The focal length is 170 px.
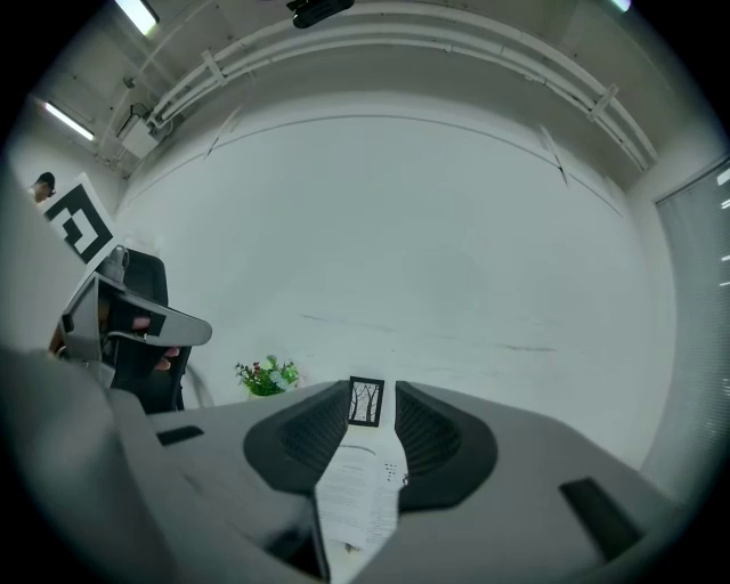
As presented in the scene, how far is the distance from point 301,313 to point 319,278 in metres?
0.14

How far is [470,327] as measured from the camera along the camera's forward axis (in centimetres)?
52.1

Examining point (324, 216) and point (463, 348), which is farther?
point (324, 216)

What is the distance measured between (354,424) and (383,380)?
17.1cm

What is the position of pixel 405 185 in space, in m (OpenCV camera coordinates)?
(0.155, -0.442, 0.620)

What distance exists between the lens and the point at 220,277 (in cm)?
64.7

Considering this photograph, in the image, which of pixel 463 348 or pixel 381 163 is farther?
pixel 381 163

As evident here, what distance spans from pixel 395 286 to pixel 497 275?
1.258 ft

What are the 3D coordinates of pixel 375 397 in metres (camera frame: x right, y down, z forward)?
(0.027, 0.328, 0.501)

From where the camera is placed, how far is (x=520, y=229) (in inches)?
21.60

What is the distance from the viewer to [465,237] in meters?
0.57

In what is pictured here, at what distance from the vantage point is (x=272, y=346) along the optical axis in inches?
22.81

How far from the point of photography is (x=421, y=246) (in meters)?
0.58

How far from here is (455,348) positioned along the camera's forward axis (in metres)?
0.52

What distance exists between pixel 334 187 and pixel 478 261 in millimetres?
636

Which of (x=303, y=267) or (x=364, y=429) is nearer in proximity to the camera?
(x=364, y=429)

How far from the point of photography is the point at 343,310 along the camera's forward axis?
57.3 cm
